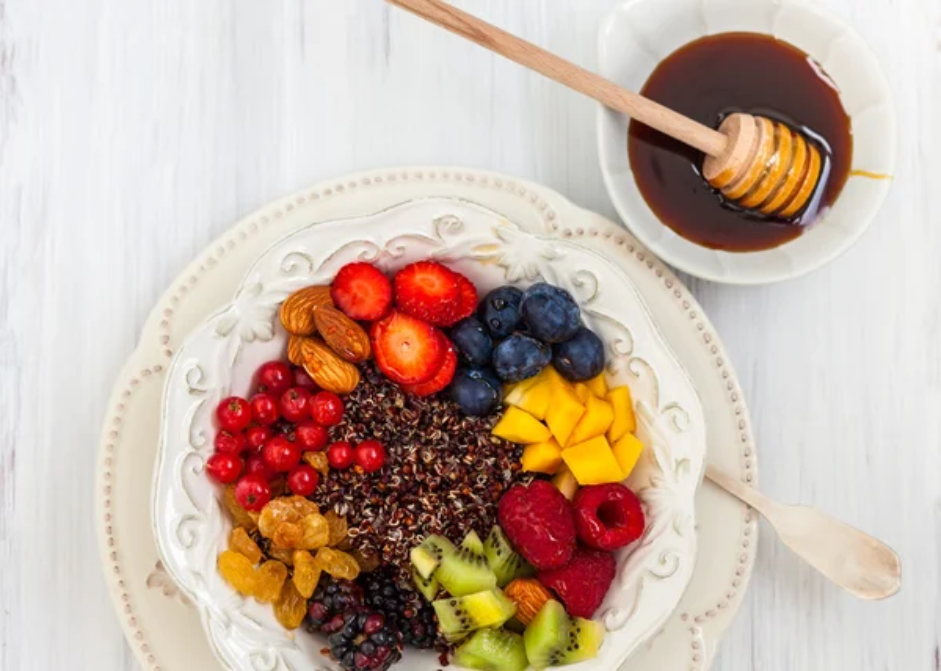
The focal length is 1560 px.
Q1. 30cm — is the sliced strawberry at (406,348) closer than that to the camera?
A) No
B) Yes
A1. A

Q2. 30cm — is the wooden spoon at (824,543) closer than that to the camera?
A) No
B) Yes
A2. A

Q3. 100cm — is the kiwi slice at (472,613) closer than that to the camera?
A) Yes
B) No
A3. A

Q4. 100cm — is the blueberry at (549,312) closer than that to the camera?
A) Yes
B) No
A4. A

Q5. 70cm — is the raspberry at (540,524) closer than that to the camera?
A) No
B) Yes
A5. B

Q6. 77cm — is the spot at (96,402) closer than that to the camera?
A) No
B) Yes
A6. B

